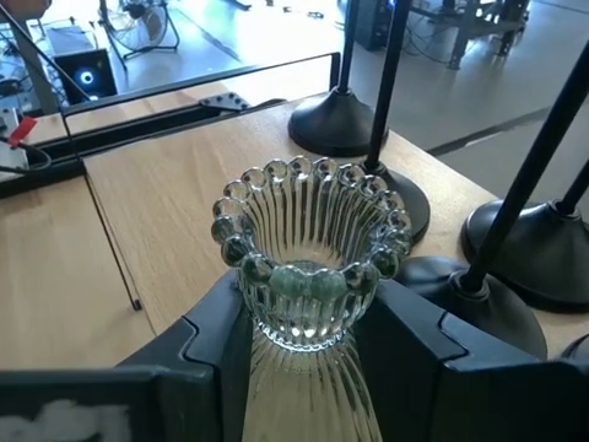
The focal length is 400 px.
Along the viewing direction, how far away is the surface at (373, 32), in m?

Maybe 3.09 m.

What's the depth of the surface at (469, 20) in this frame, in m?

2.96 m from the camera.

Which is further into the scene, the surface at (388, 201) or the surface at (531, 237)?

The farther one is the surface at (531, 237).

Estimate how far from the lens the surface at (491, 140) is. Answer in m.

Roughly 2.25 m from the viewpoint.

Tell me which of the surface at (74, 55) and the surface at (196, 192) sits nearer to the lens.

Pretty sure it's the surface at (196, 192).

